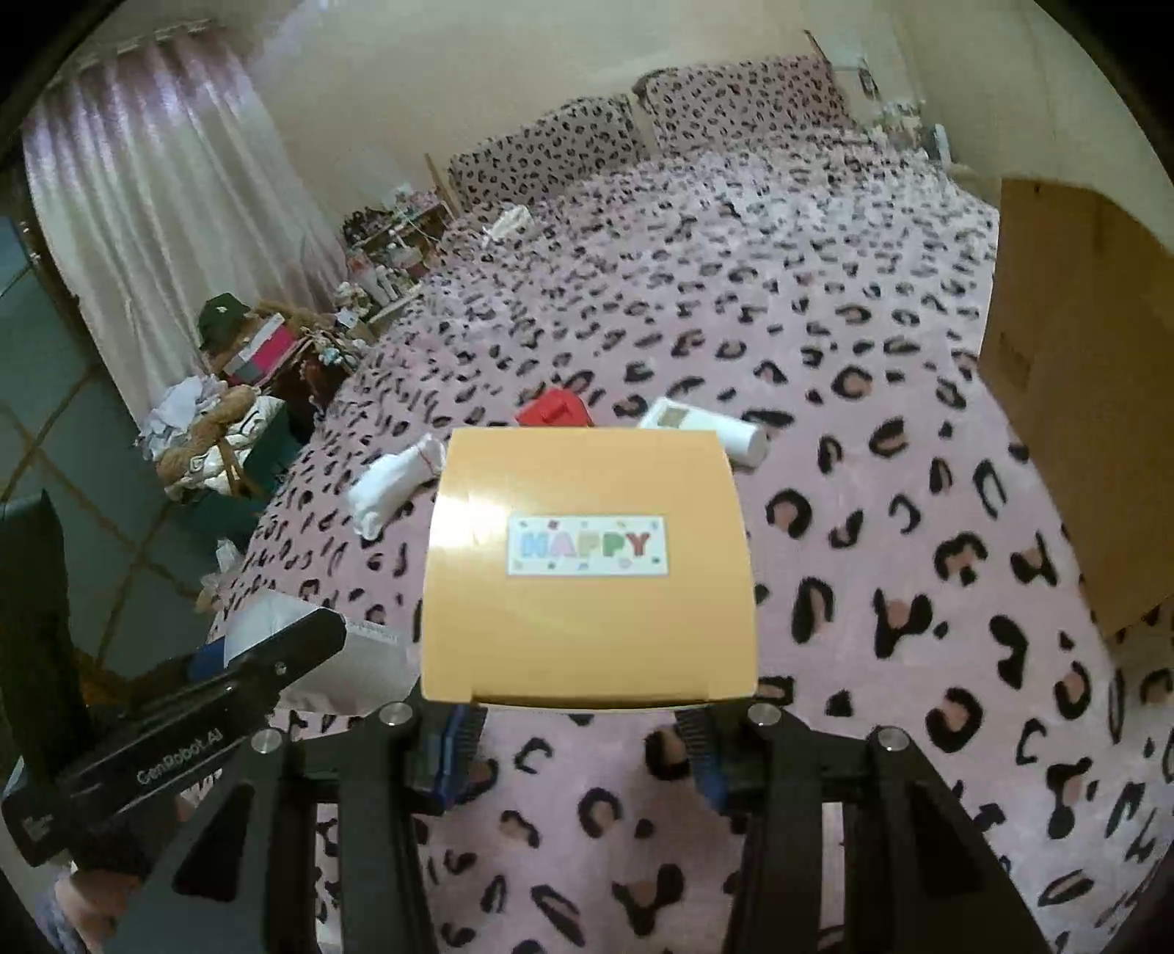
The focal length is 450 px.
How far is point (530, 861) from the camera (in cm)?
20.5
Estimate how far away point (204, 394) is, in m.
0.917
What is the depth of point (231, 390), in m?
0.983
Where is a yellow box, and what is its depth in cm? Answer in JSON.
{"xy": [588, 566], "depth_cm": 7.8}
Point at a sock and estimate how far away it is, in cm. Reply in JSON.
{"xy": [393, 485], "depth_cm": 43.1}
